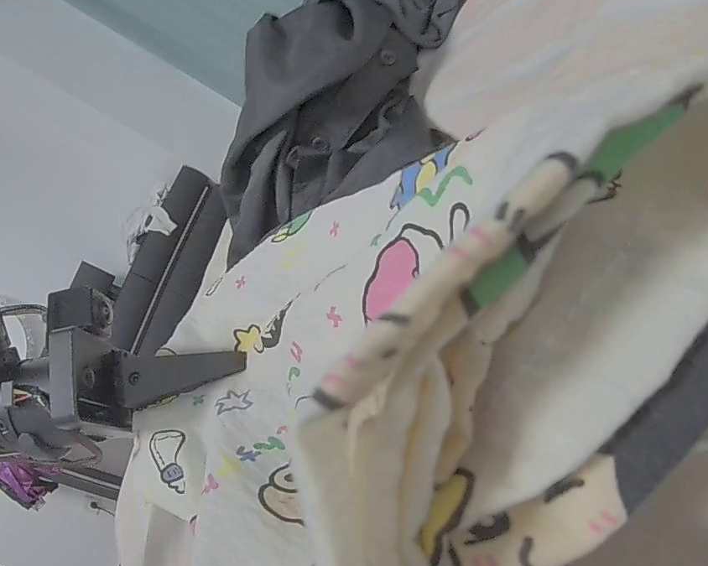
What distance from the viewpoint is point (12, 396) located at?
0.695 feet

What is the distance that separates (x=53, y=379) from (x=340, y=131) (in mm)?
225

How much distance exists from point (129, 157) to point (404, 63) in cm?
211.3

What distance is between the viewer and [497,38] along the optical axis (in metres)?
0.232

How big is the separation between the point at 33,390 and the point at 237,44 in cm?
199.8

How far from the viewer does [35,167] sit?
5.892 feet

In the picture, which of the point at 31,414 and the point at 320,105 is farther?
the point at 320,105

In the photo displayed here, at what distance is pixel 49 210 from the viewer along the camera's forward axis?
1838 mm

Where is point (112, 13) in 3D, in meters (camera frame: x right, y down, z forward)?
(-1.226, -1.300, 1.788)

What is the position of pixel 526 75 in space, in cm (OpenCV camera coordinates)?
(8.4, -10.3, 19.0)

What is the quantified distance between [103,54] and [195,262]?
3.727 ft

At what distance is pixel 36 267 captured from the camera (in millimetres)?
1815

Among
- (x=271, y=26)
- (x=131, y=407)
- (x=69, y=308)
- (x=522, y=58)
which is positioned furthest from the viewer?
(x=271, y=26)

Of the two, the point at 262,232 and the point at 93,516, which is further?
the point at 93,516

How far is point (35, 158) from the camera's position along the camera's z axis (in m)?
1.791

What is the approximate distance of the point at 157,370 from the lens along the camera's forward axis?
0.750 feet

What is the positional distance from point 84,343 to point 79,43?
2316 millimetres

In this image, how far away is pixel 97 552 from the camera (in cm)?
180.4

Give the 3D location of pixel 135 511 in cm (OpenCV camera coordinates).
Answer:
(-25.2, 25.9, 44.1)

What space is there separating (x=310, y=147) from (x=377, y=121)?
4.9 cm

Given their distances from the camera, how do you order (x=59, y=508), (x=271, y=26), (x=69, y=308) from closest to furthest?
(x=69, y=308) < (x=271, y=26) < (x=59, y=508)

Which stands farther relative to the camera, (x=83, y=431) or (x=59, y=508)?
(x=59, y=508)

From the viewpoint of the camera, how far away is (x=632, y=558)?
0.076 meters
